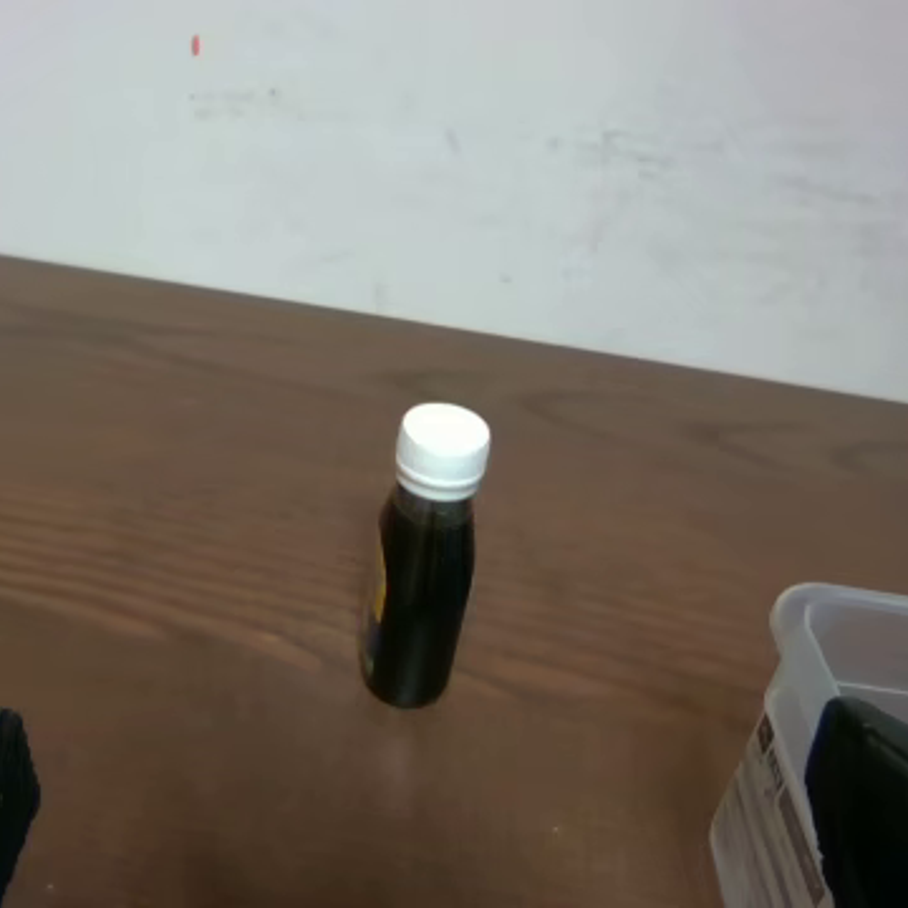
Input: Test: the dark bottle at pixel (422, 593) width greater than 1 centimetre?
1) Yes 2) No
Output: 1
